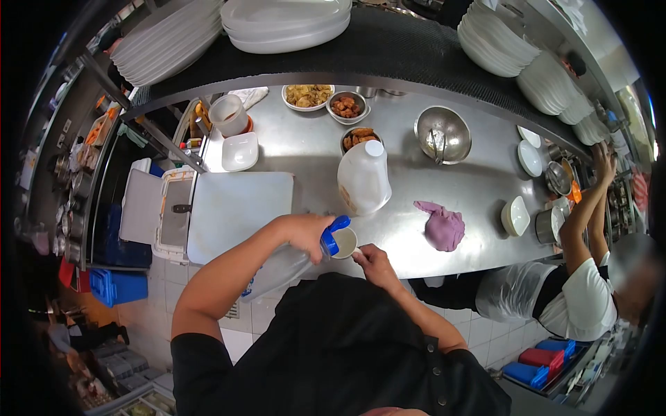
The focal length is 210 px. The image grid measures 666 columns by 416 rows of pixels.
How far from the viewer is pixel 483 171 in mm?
828

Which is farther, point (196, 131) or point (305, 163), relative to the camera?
point (196, 131)

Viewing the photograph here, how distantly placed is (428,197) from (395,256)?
0.864 ft

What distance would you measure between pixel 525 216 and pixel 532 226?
8.11 inches

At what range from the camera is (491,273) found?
2.504 ft

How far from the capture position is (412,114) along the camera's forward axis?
2.902 ft

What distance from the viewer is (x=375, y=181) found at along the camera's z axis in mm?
514

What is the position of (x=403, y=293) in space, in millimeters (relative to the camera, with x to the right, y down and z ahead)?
(143, 192, 454)

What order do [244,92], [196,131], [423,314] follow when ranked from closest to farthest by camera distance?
1. [423,314]
2. [244,92]
3. [196,131]

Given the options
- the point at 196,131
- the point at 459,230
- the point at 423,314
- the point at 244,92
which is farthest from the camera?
the point at 196,131

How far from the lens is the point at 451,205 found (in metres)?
0.77

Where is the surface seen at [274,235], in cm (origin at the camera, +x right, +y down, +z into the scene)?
(-11.8, 4.4, 36.1)

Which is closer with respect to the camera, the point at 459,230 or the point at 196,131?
the point at 459,230

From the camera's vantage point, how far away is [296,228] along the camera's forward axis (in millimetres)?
376

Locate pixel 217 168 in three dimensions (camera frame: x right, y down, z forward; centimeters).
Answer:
(-49.4, -16.9, 73.9)

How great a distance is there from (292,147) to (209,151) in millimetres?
385

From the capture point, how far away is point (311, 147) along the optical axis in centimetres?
79.9

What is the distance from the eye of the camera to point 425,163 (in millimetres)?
813

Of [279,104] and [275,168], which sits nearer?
[275,168]

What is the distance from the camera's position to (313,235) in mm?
396

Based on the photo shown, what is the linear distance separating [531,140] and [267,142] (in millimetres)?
1544

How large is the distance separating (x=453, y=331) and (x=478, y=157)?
795 mm

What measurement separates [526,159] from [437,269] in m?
0.89
